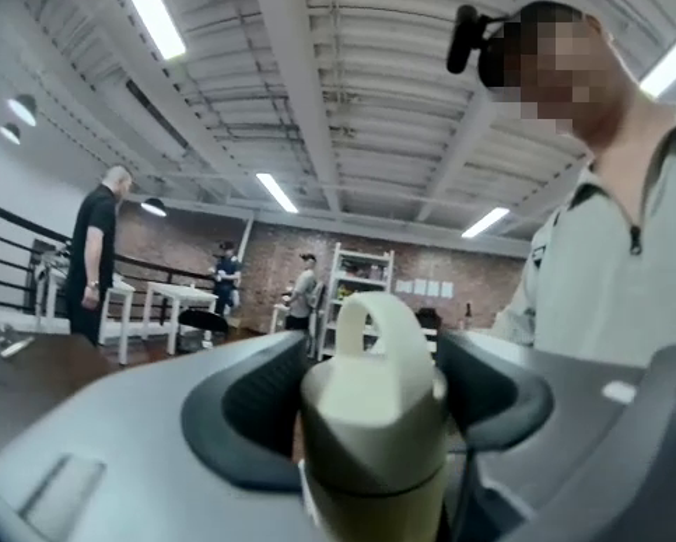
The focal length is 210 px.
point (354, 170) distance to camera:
2.9 metres.
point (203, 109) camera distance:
2.1 metres.
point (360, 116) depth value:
1.8 metres.
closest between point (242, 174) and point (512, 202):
Point (512, 202).
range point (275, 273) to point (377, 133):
3.3 metres.
